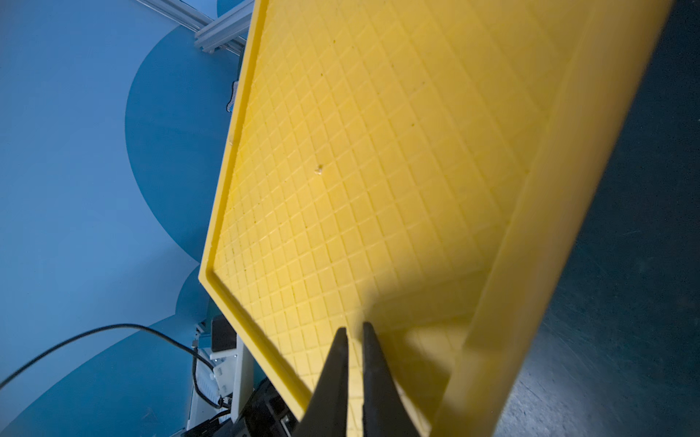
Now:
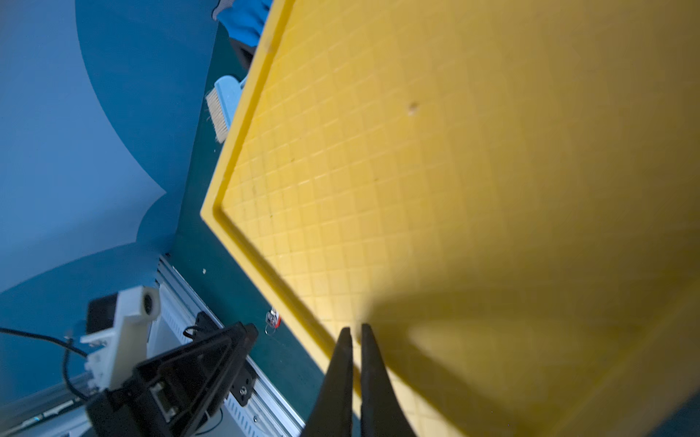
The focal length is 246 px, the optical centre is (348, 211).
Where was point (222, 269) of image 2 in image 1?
hidden
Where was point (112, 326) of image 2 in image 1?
moved
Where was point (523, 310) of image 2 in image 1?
[408, 301]
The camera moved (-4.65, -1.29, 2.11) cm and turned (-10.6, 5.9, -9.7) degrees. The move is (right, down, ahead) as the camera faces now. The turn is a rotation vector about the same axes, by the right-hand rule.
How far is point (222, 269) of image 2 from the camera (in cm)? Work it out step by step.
Same point in image 1: hidden, so can't triangulate
Estimated depth ≈ 52.2 cm
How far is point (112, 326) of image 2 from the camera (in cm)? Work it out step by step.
Same point in image 1: it moved, so can't triangulate
Estimated depth ≈ 20.5 cm
